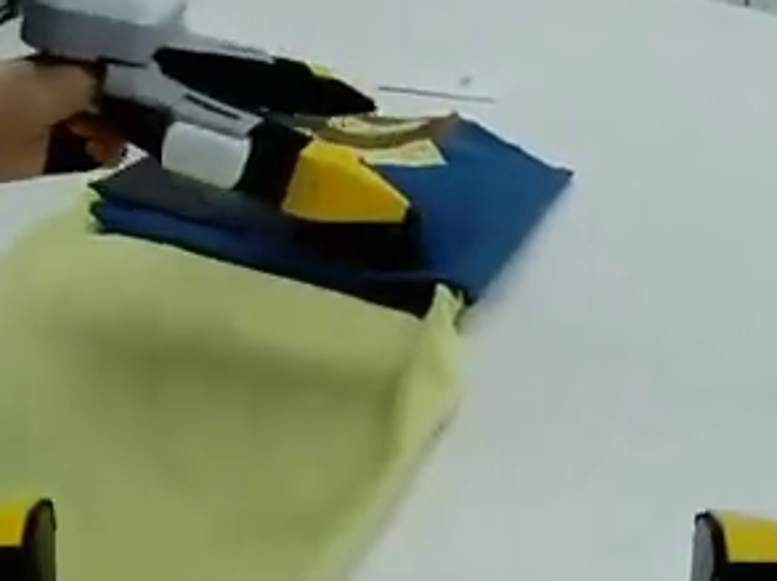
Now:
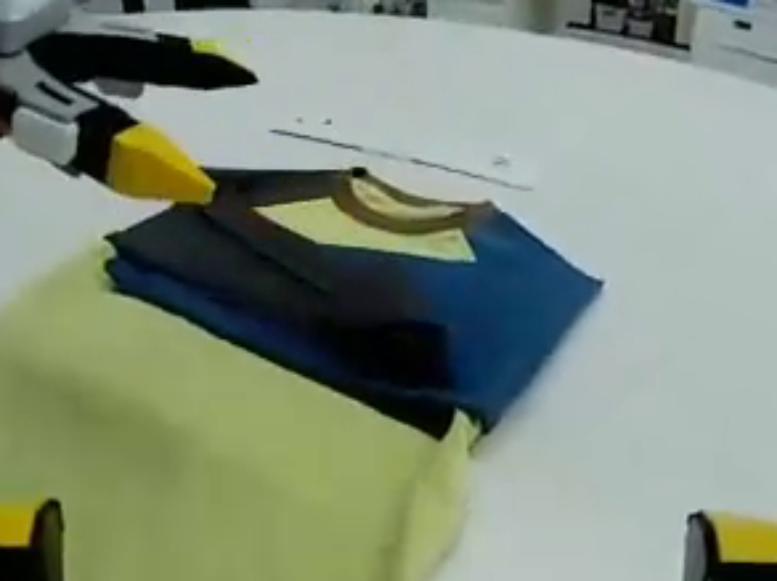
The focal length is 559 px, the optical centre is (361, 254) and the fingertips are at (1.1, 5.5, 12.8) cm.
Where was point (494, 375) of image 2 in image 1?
[472, 256]
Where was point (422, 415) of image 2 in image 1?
[404, 295]
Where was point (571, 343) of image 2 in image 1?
[546, 226]
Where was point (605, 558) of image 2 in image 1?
[601, 419]
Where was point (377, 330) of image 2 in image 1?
[356, 230]
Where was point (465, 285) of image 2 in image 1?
[437, 184]
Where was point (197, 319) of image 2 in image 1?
[184, 244]
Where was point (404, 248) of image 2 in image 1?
[376, 159]
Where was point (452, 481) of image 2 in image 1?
[444, 363]
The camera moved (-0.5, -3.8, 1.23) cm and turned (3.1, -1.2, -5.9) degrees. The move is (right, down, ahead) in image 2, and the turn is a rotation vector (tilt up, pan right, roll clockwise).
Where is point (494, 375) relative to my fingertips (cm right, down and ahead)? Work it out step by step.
In image 1: (472, 256)
Lens distortion: small
Corrected for the turn = (472, 256) rotated by (-3.1, 1.2, 5.9) degrees = (482, 298)
Disparity in y = 298 − 375 = -77 px
Pixels from centre = 298 − 254 = 44 px
Depth = (focal length × move down − pixels from centre × move ahead) / disparity = (559 × (-3.8) − 44 × 1.23) / (-77) = (-2124.2 − 54.12) / (-77) = -2178.32 / (-77) = 28.3 cm
Right of the camera ≈ 6.9 cm
Down from the camera ≈ 6.3 cm
Offset = (right, down, depth) − fingertips = (6.9, 6.3, 28.3) − (1.1, 5.5, 12.8) = (5.8, 0.8, 15.5) cm
Would the fingertips close on that exact spot? no
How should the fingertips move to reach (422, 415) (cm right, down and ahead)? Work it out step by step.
In image 1: (404, 295)
Lens distortion: small
Corrected for the turn = (404, 295) rotated by (-3.1, 1.2, 5.9) degrees = (410, 330)
Disparity in y = 330 − 415 = -85 px
Pixels from centre = 330 − 254 = 76 px
Depth = (focal length × move down − pixels from centre × move ahead) / disparity = (559 × (-3.8) − 76 × 1.23) / (-85) = (-2124.2 − 93.48) / (-85) = -2217.68 / (-85) = 26.1 cm
Right of the camera ≈ 2.9 cm
Down from the camera ≈ 7.7 cm
Offset = (right, down, depth) − fingertips = (2.9, 7.7, 26.1) − (1.1, 5.5, 12.8) = (1.8, 2.2, 13.3) cm
Would the fingertips close on that exact spot? no
